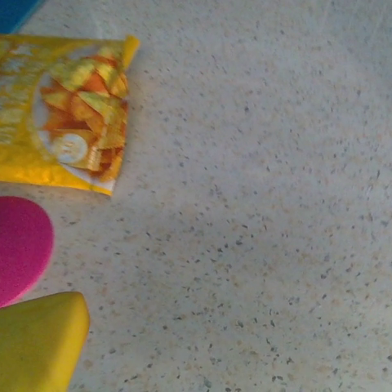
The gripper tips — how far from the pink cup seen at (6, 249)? Looks like 6.6 in.
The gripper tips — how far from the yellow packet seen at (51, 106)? Looks like 7.7 in.
